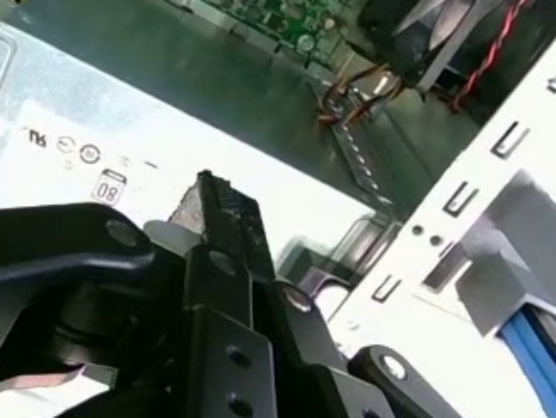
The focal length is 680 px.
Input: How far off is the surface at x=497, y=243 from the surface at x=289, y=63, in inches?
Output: Close to 6.7 in.
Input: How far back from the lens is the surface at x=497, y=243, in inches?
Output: Approximately 16.6 in.
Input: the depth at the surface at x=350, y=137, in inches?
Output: I'd say 11.4 in.
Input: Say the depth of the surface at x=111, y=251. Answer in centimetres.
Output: About 10.6 cm.
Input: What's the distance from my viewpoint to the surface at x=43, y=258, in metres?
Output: It's about 0.094 m away.
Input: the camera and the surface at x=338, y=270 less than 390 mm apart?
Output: Yep
